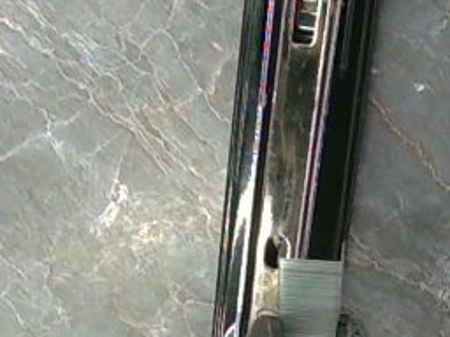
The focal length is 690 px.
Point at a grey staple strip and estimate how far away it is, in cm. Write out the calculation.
Position in the image: (310, 283)
Edges: (283, 327), (336, 327)
Apparent size = 336 - 283 = 53 px
Real size: about 1.1 cm
Distance = focal length * real size / apparent size = 690 * 1.1 / 53 = 14.3 cm
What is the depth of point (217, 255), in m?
0.201
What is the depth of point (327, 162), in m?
0.165
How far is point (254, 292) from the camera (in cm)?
17.5
